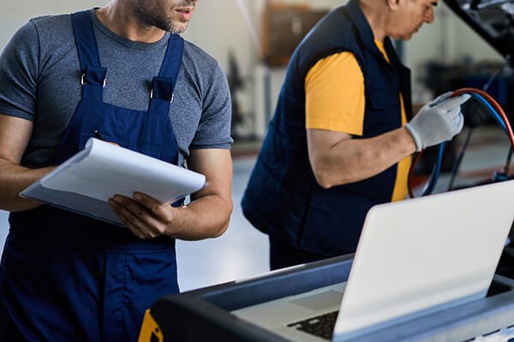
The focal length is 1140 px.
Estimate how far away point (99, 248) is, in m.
2.092
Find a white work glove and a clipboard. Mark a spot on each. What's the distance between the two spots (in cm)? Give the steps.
White work glove: at (437, 120), depth ≈ 239.6 cm
Clipboard: at (110, 180), depth ≈ 177.2 cm
Offset in the image plane ≈ 61.8 cm
Depth offset = 239.6 − 177.2 = 62.4 cm
Straight-line distance = √(offset in the image plane² + depth offset²) = √(61.8² + 62.4²) = 87.8 cm
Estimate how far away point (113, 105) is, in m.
2.071
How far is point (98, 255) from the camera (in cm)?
209.0
